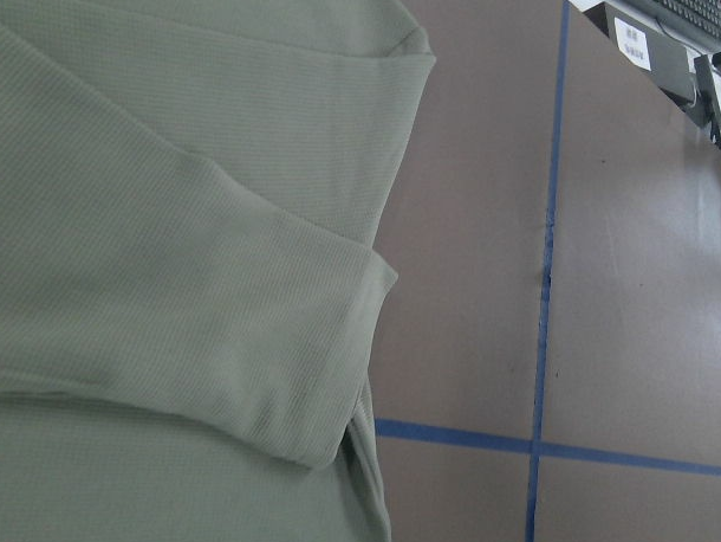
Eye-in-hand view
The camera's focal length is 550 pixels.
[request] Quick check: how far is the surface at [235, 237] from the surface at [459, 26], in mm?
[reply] They're about 249 mm apart.
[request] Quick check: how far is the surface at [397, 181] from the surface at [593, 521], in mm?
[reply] They're about 318 mm apart.
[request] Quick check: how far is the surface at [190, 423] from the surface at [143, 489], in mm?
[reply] They're about 32 mm apart.
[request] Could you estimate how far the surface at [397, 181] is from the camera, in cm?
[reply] Around 34.6 cm.
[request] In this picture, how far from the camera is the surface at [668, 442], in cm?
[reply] 53.0 cm, roughly.
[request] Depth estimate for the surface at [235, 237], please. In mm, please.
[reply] I'd say 267 mm.
